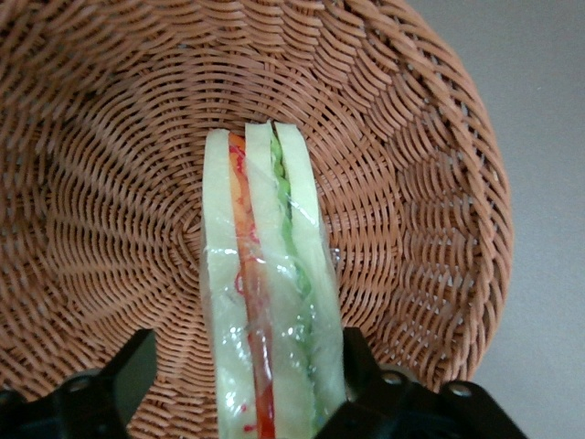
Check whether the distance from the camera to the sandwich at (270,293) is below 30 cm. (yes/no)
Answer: Yes
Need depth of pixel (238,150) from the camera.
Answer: From the lens, pixel (238,150) is about 15.5 cm away.
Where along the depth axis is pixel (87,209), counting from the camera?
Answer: Pixel (87,209) lies at roughly 20.9 cm from the camera.
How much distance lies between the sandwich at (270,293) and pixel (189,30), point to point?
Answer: distance from the sandwich at (270,293) to pixel (189,30) is roughly 14.1 cm
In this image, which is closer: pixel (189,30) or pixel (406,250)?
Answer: Measured from the camera, the closer of pixel (189,30) and pixel (406,250) is pixel (189,30).
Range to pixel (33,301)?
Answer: The z-distance from the camera to pixel (33,301) is 21.5 cm.
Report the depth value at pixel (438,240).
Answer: The camera is separated from pixel (438,240) by 18.5 cm.
